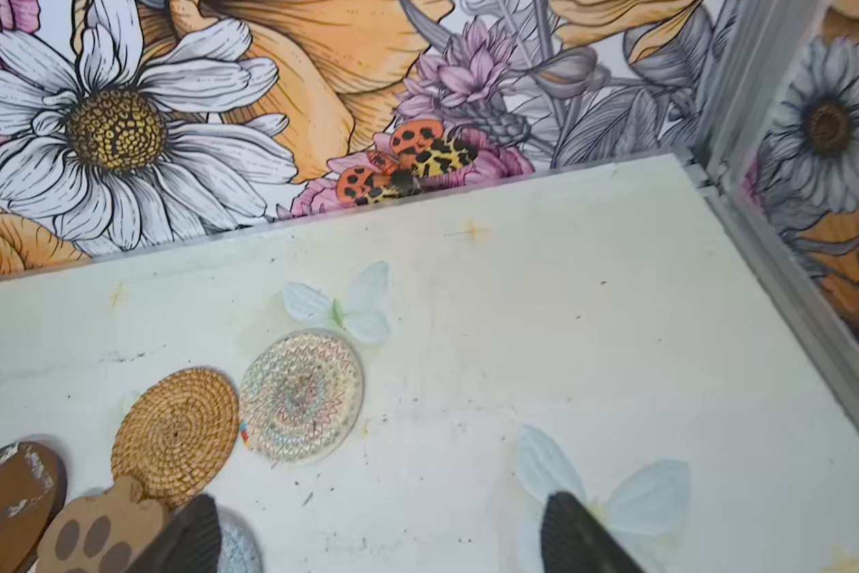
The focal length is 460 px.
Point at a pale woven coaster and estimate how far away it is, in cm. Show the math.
Position in the image: (304, 378)
Endpoints: (302, 331), (302, 461)
Span in the image = 461 − 331 = 130 px
Physical span ≈ 10.1 cm
Depth = focal length × physical span / span in the image = 460 × 10.1 / 130 = 35.7 cm
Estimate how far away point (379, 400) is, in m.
0.357
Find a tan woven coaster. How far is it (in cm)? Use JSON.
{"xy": [176, 435], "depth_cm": 37.3}
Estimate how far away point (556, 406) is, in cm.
32.8
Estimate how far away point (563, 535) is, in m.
0.084
